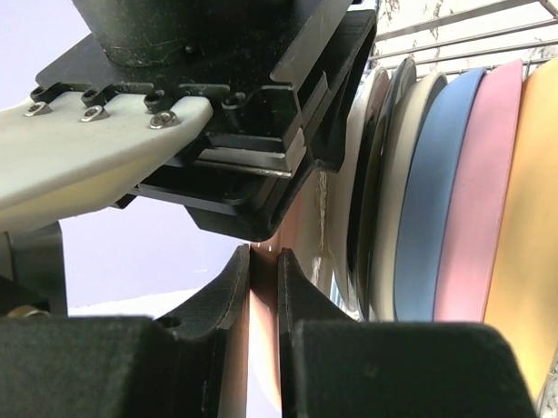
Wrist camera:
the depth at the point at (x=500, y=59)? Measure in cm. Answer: Close to 31.5cm.
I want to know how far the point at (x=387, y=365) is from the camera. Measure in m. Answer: About 0.031m.
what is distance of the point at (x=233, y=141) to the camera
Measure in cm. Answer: It's 7.1cm away.
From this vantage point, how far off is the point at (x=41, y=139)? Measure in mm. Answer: About 74mm.
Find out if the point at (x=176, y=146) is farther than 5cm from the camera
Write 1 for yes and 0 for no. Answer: 1
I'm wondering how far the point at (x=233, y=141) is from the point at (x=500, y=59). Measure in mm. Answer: Roughly 343mm in a straight line.
